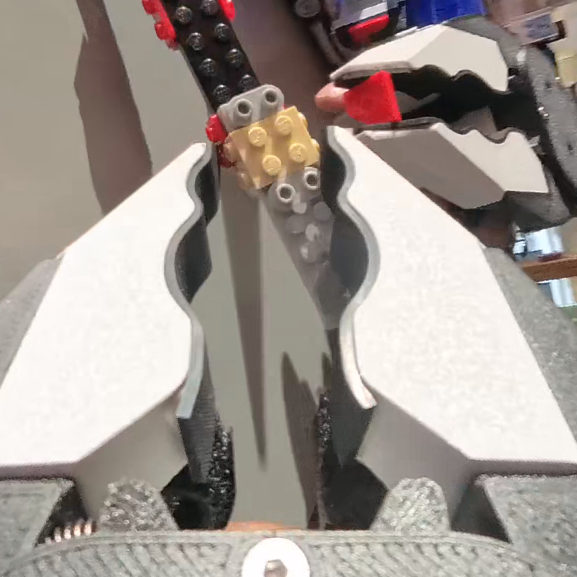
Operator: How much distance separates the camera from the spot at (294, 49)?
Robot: 301 mm
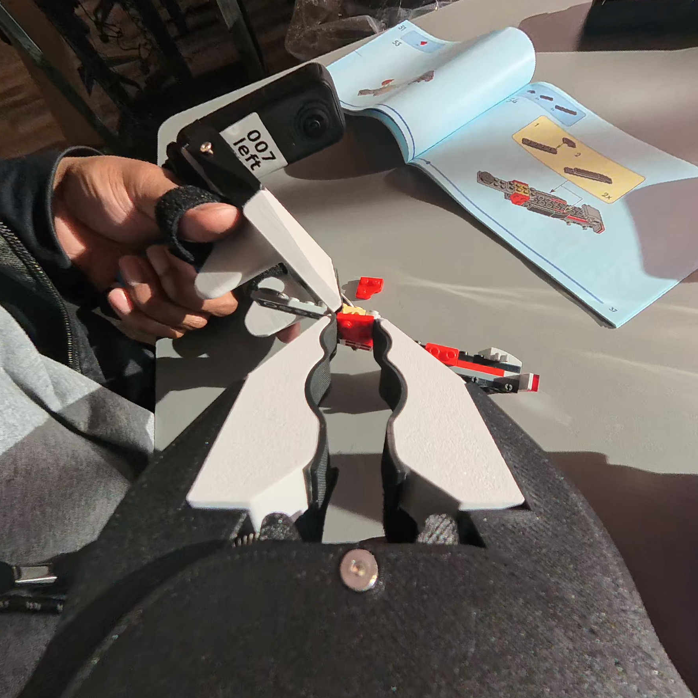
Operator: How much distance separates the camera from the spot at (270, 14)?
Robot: 2261 mm
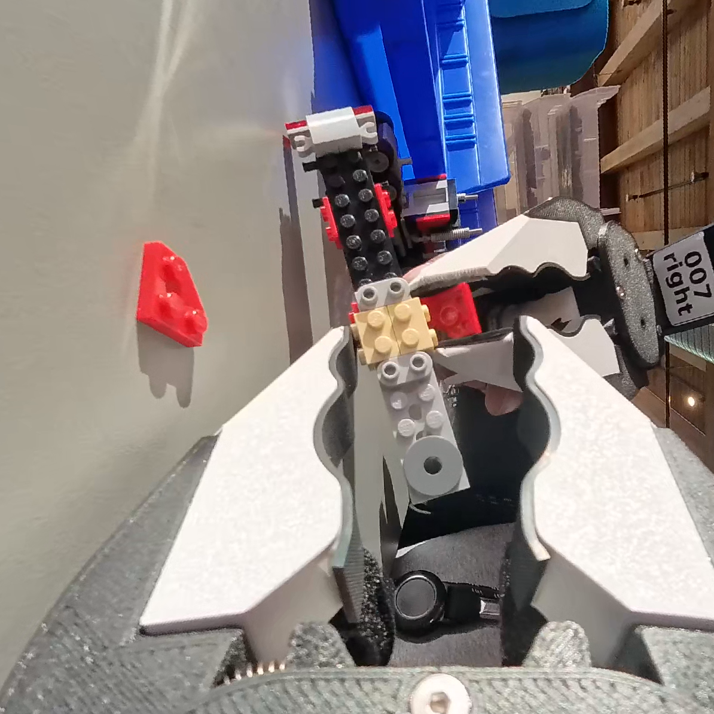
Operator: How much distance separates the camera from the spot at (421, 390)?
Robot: 133 mm
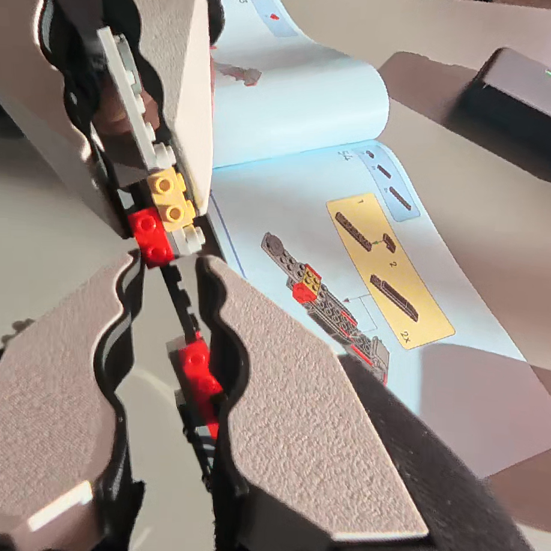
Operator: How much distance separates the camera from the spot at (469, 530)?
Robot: 70 mm
